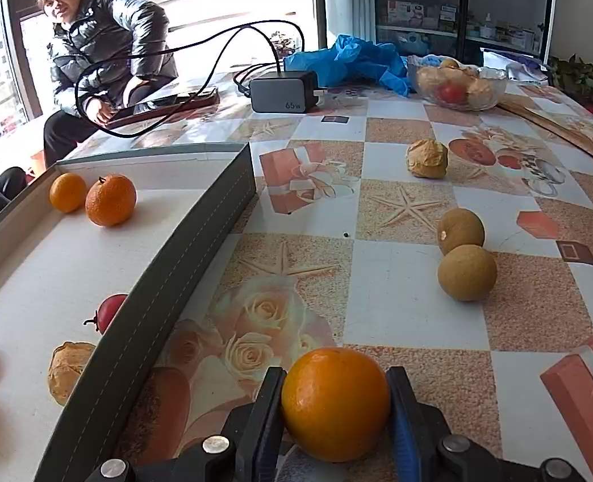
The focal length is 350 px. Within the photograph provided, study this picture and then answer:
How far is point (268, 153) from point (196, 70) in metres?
1.49

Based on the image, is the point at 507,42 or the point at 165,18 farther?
the point at 507,42

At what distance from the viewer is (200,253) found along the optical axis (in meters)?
0.17

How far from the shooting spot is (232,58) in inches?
53.12

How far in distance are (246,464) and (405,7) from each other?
195.9 cm

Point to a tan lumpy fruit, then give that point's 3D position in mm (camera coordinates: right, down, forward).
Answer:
(426, 158), at (85, -57, 217)

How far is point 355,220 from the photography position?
0.652ft

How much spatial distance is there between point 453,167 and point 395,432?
21.3cm

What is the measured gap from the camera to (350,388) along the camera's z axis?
0.296ft

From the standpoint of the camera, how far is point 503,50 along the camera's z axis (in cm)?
137.4

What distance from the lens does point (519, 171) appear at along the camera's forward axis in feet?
0.78

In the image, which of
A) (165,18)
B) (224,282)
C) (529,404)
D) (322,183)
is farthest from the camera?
(165,18)

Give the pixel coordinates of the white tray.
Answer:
(30, 267)

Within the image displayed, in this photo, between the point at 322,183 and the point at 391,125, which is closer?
the point at 322,183

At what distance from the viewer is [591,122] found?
1.150 feet

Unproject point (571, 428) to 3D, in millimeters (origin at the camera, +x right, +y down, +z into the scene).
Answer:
(106, 70, 89)

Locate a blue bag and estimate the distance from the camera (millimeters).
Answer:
(351, 60), 394 millimeters

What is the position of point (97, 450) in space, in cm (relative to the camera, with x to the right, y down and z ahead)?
(-7.5, 7.1, 9.4)

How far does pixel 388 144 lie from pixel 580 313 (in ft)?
0.65

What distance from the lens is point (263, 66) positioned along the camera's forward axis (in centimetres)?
54.4
